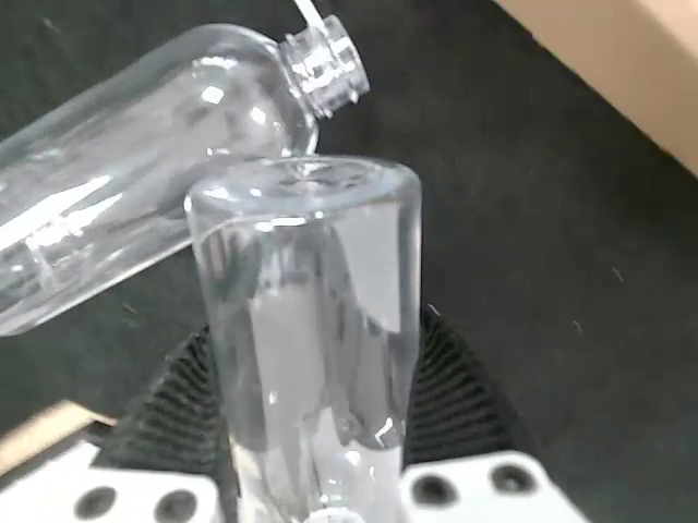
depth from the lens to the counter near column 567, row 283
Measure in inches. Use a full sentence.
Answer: Measured from the camera, the counter near column 567, row 283 is 6.3 inches away.
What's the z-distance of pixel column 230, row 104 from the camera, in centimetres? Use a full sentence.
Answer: The distance between the lens and pixel column 230, row 104 is 12.9 centimetres.
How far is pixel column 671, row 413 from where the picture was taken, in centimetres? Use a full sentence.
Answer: The range from the camera to pixel column 671, row 413 is 18.0 centimetres.
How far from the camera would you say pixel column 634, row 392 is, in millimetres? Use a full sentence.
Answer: Along the camera's viewing axis, pixel column 634, row 392 is 175 millimetres out.
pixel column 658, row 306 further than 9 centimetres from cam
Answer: Yep.
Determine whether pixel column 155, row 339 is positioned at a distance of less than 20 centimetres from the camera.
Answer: Yep.
